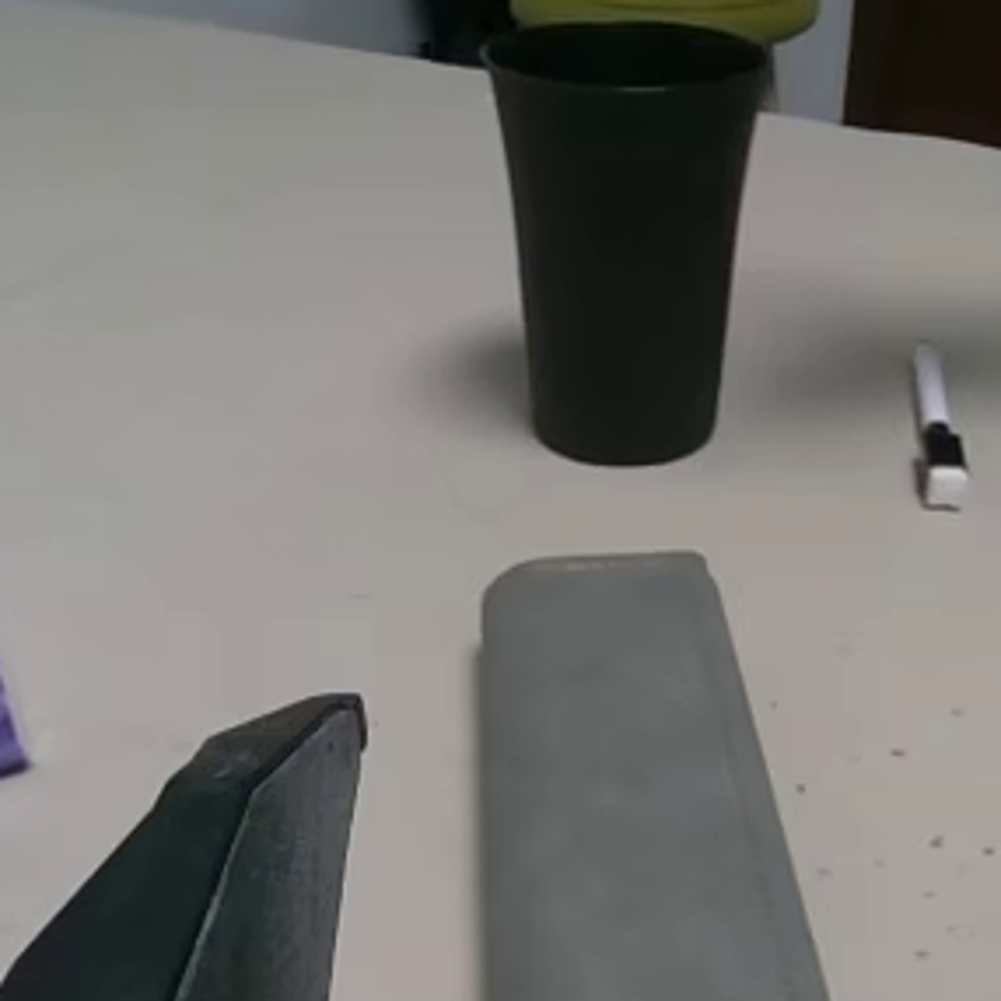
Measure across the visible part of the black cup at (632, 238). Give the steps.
True size ≈ 13.3 cm
Opposite edges: (625, 27), (640, 464)
Size in the image = √((640 - 625)² + (464 - 27)²) = 437 px
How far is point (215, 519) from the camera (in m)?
0.401
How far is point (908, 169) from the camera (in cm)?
69.9
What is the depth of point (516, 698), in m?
0.292
